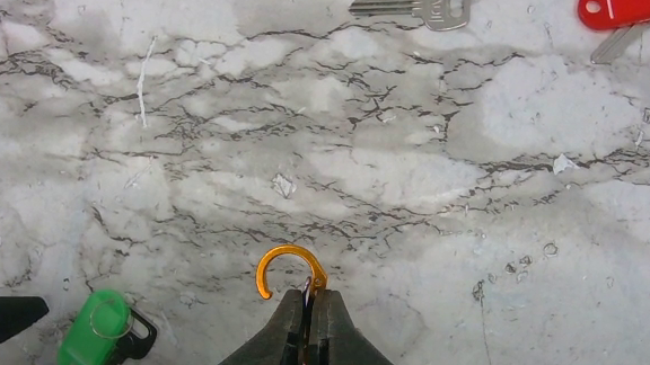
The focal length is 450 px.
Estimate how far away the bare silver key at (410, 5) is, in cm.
19.9
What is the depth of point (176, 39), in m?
0.206
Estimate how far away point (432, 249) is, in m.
0.196
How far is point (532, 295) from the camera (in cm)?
19.3
